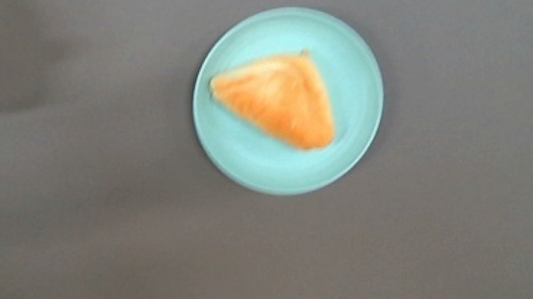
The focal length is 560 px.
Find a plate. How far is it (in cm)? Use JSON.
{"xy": [254, 159], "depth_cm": 62.2}
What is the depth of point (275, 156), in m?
0.620
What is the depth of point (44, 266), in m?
0.689
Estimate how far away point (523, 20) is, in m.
0.572
